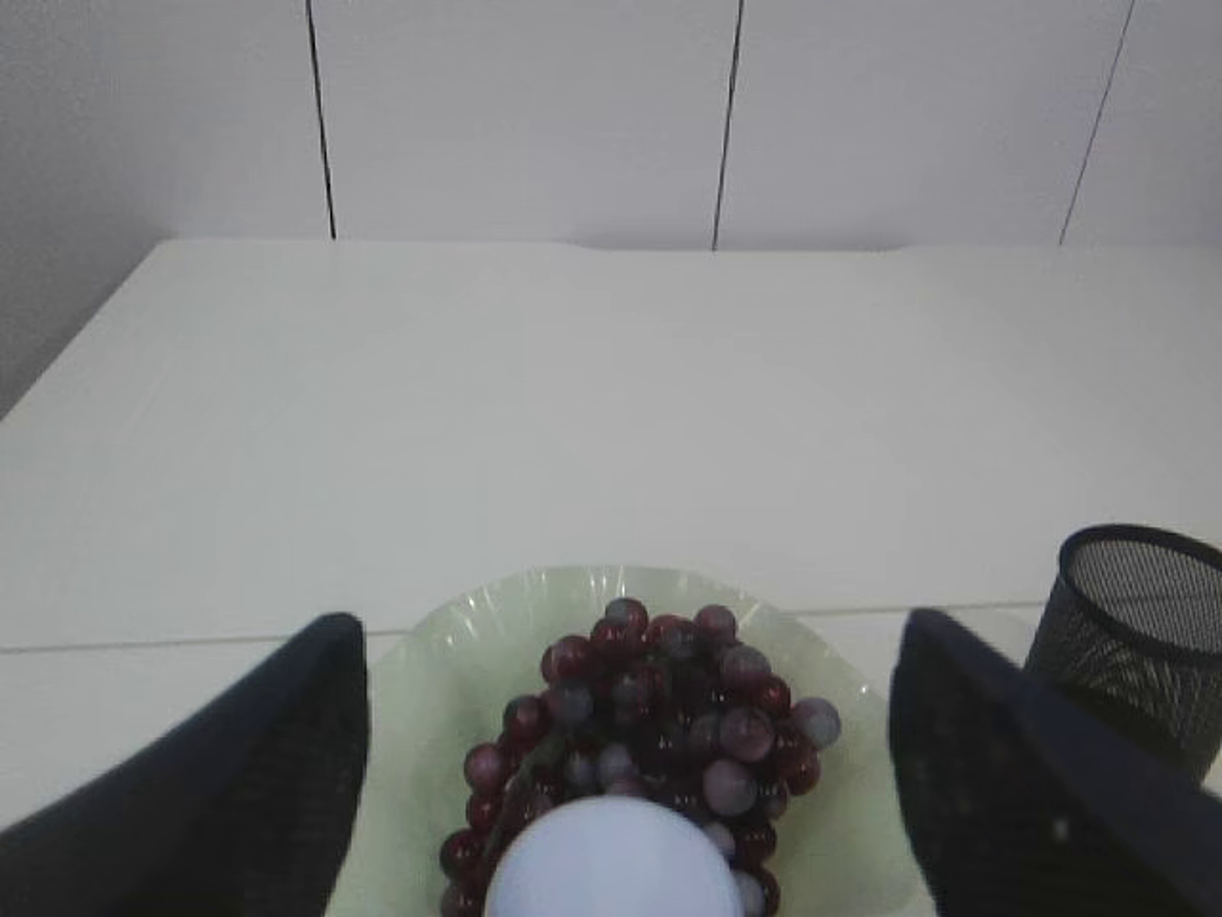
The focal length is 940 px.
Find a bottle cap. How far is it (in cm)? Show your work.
Location: (617, 862)
Opposite edges: (503, 855), (722, 855)
Span in pixels = 722 - 503 = 219 px
Real span: about 3.5 cm
Depth = focal length * real span / span in pixels = 940 * 3.5 / 219 = 15.0 cm
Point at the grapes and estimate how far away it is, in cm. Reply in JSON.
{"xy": [657, 719], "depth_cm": 35.7}
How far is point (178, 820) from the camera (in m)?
0.07
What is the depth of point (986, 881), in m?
0.09
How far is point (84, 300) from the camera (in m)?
0.96
